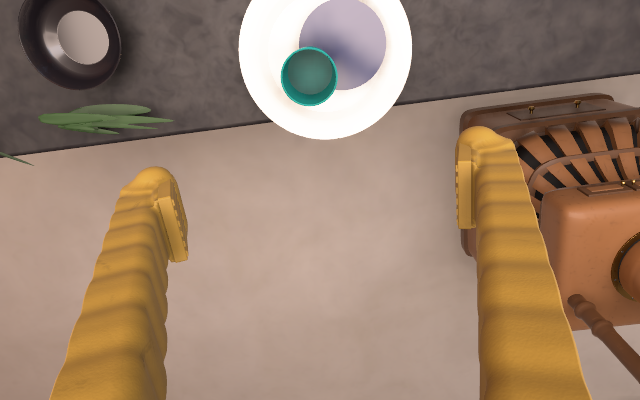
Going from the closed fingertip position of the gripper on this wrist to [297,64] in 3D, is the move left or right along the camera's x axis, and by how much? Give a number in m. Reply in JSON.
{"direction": "left", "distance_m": 0.036}

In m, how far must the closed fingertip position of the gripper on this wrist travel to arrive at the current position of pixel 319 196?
1.50

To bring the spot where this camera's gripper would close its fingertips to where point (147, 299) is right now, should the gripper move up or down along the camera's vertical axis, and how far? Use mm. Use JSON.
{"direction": "down", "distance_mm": 38}

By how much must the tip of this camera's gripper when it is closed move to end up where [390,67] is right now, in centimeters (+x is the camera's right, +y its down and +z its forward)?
(12.5, -22.3, 54.2)

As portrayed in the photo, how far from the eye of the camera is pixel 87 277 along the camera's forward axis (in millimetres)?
1862

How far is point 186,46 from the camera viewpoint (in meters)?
0.77

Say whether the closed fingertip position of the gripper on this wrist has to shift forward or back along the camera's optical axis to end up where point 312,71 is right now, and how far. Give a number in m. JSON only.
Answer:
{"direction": "forward", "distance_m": 0.505}

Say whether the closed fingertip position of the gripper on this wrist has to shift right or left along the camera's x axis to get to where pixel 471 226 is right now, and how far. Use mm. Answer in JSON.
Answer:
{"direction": "right", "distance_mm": 69}

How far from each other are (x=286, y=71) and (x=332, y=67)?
0.246 feet

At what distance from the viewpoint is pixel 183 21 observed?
0.76 metres

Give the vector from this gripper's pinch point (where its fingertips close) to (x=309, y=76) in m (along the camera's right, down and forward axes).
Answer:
(-0.016, -0.198, 0.508)

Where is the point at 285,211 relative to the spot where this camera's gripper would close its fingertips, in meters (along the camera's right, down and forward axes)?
(-0.135, 0.055, 1.520)

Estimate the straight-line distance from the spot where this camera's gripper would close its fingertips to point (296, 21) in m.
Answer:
0.60

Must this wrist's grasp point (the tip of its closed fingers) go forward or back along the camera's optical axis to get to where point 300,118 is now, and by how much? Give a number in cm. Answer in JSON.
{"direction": "forward", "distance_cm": 57.5}

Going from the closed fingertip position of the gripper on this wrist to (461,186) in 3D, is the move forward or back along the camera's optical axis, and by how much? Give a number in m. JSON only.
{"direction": "back", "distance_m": 0.042}

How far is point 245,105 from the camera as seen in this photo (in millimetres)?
812

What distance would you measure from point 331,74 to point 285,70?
3.31 inches

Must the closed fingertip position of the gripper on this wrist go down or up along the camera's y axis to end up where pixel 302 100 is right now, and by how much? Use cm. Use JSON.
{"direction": "up", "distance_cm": 14.8}

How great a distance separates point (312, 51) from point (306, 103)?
104 mm

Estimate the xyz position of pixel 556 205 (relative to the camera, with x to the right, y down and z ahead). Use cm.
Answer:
(55.4, 1.3, 103.6)
